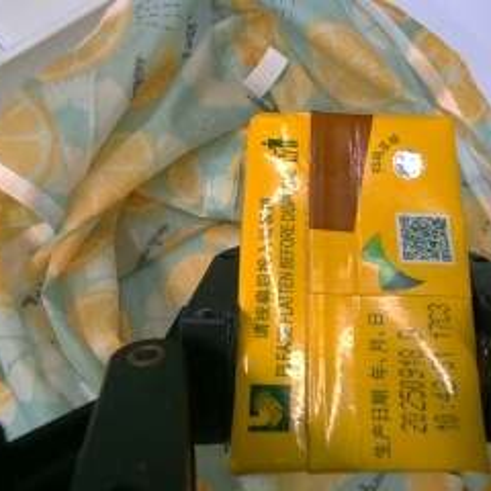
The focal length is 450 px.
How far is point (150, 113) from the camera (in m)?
0.175
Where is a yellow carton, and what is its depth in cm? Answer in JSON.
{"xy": [356, 385], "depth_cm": 7.7}
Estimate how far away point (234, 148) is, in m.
0.201
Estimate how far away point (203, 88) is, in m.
0.191
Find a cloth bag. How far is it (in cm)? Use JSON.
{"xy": [64, 244], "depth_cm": 16.7}
